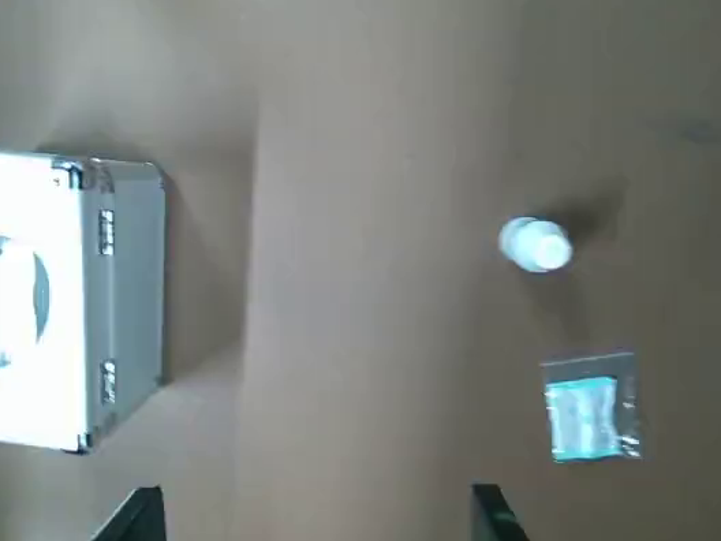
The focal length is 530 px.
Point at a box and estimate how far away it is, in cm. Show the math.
Position in the image: (38, 249)
Edges: (33, 445), (39, 155)
Apparent size = √((39 - 33)² + (445 - 155)²) = 290 px
Real size ≈ 24.3 cm
Distance = focal length × real size / apparent size = 530 × 24.3 / 290 = 44.4 cm
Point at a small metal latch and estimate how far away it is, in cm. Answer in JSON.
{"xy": [105, 217], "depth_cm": 44.0}
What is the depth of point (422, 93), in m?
0.507
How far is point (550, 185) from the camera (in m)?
0.514
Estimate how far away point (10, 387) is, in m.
0.443
